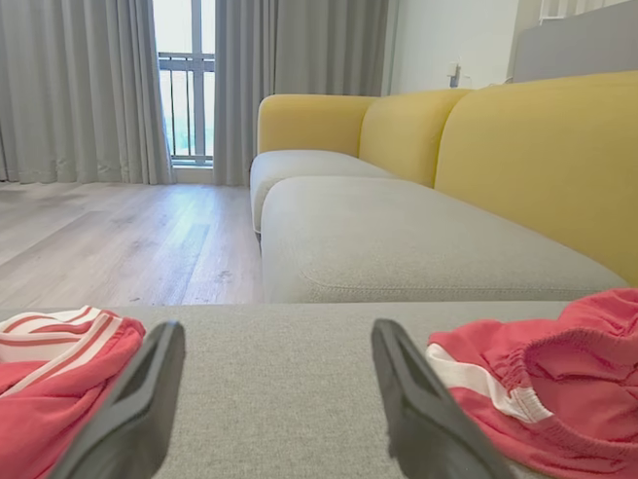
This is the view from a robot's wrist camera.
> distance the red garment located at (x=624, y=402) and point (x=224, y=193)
3.30 meters
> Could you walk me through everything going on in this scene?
Two dark gripper fingers reach over a grey fabric surface, with a red and white garment lying on each side. Beyond them is a sofa with pale grey seats and a yellow back. In the background there are a wood-look floor, grey curtains and a bright window with a railing outside.
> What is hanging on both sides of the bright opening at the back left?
Grey curtains
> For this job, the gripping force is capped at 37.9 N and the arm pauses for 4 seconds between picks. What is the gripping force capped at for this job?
The gripping force is capped at 37.9 N.
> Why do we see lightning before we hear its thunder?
Light travels much faster through air than sound does.
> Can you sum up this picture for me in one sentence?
A gripper hovers over a grey fabric surface with red and white clothing on either side, in a room with a yellow and grey sofa.
